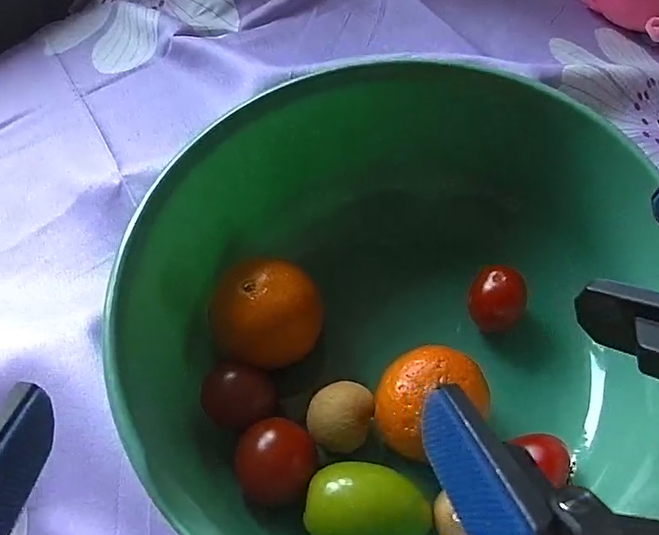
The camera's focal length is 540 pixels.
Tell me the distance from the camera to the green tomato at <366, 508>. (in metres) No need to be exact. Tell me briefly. Somewhere near 0.16 m.
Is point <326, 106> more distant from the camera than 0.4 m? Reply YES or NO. NO
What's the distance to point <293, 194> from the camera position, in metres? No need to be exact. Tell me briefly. Looks like 0.23 m.
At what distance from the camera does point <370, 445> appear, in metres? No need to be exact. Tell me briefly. Approximately 0.20 m.
